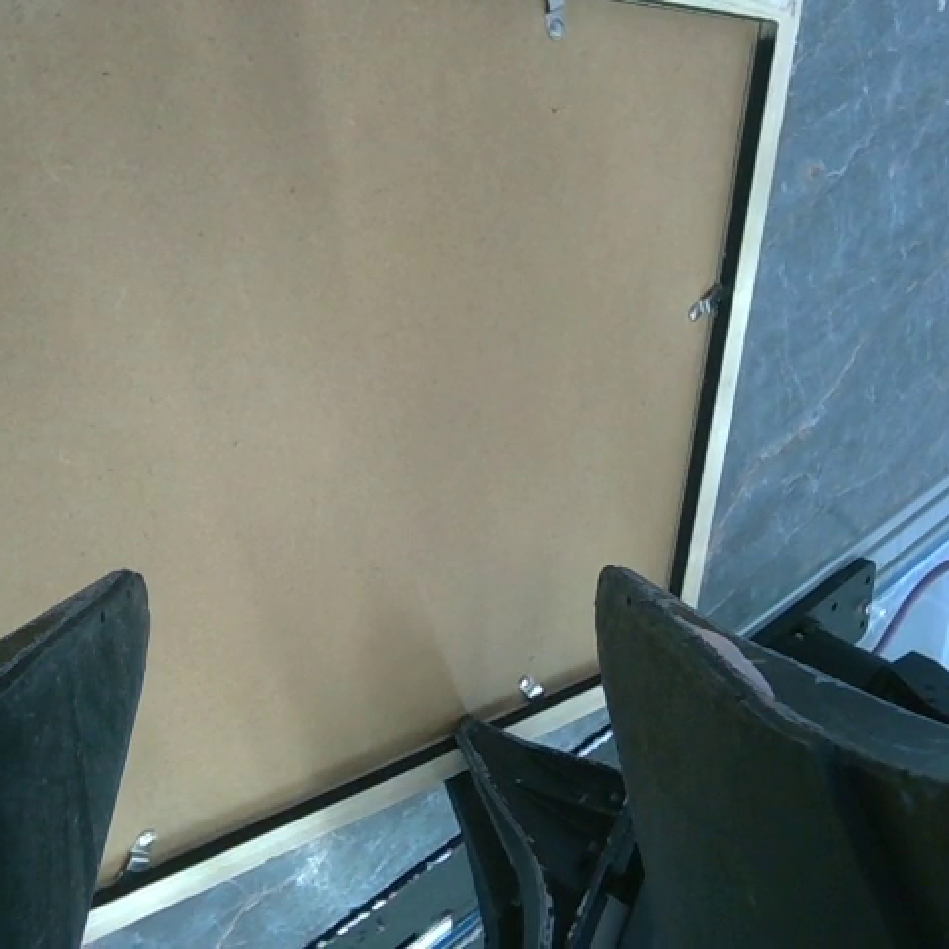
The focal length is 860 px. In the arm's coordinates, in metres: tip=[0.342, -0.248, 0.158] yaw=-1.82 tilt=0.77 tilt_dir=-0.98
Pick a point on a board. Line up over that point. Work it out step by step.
Board: at (123, 297)
Where the gripper would land: (113, 406)
Gap right in the picture ~ 0.006 m
Gap up in the picture ~ 0.033 m
Picture right, in the arm's axes = (cos(yaw), sin(yaw)) = (cos(-1.82), sin(-1.82)) = (-0.247, -0.969)
Picture up, in the arm's axes = (-sin(yaw), cos(yaw)) = (0.969, -0.247)
Move = gap right * picture right + gap up * picture up = 0.006 * (-0.247, -0.969) + 0.033 * (0.969, -0.247) = (0.030, -0.014) m
New position = tip + move = (0.342, -0.248) + (0.030, -0.014) = (0.372, -0.262) m
Distance to move = sqrt(0.030**2 + (-0.014)**2) = 0.033 m
Lined up before the move (within 0.02 m)? 0.033 >= 0.02, so no
